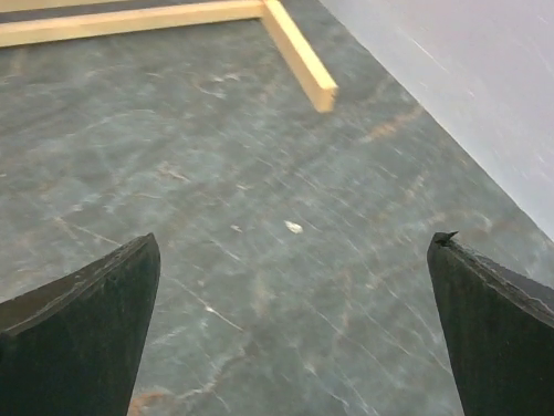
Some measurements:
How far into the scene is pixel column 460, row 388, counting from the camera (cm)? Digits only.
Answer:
12.2
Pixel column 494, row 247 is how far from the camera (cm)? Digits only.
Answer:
29.1
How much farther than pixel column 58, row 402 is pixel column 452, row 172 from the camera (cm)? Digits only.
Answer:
23.9
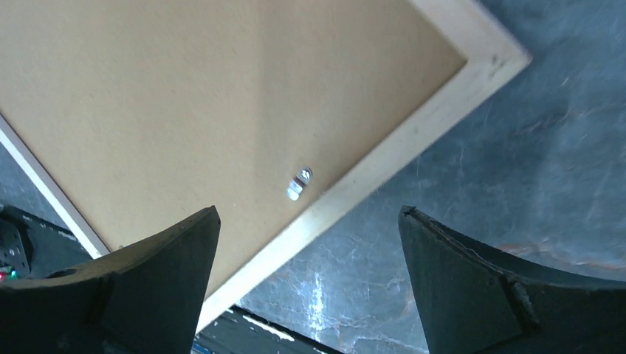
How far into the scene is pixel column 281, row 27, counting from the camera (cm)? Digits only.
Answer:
17.1
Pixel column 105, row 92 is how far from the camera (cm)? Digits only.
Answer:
23.9
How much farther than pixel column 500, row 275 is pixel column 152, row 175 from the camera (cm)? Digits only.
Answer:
17.1
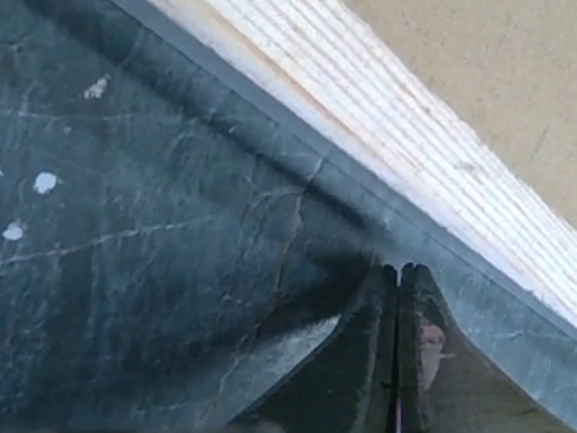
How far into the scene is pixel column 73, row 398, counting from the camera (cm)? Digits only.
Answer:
12.4
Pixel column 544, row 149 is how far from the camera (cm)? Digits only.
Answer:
15.5
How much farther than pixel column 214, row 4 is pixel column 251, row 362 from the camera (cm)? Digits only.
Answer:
4.8
